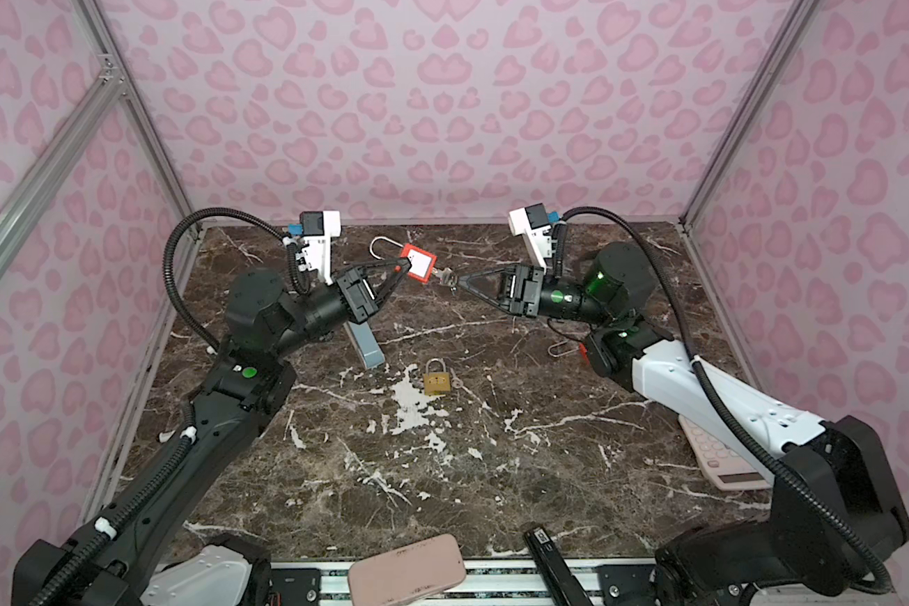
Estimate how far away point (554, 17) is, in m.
0.914
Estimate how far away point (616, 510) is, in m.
0.824
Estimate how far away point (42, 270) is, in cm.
79.4
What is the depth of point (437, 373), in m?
0.972
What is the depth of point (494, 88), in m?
1.011
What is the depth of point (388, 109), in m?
1.044
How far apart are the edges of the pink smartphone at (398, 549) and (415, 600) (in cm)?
6.8
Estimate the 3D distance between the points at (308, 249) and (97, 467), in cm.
63.5
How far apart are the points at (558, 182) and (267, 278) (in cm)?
82.7
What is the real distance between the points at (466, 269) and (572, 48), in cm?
48.1
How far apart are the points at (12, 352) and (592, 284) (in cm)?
80.2
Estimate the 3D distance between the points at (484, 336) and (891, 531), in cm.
65.3
